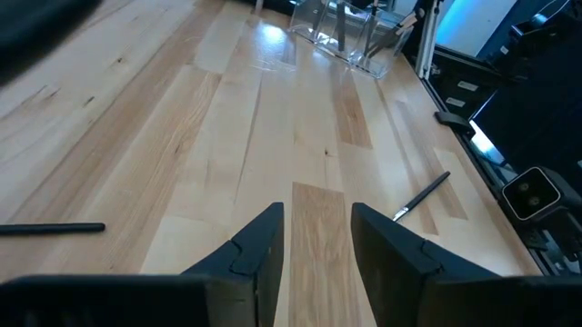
1. What's the depth of the spot at (x=467, y=71) in this frame?
Options: 30.6 centimetres | 63.5 centimetres
63.5 centimetres
2. Does the spot at (x=431, y=42) appear closer to the camera than the spot at (x=523, y=125) in this picture?
Options: Yes | No
Yes
3. Give me the depth of the spot at (x=348, y=124).
Options: 19.0 centimetres | 34.6 centimetres
34.6 centimetres
4. Estimate depth: the spot at (x=528, y=113).
Options: 206.1 centimetres | 320.4 centimetres
206.1 centimetres
5. Quick one: depth of the spot at (x=506, y=199)?
Options: 14.0 centimetres | 30.6 centimetres | 66.6 centimetres | 145.2 centimetres
30.6 centimetres
6. Roughly how far is the spot at (x=500, y=137) from the spot at (x=467, y=71) in the actual scene?
Options: 204.1 centimetres | 332.6 centimetres
204.1 centimetres
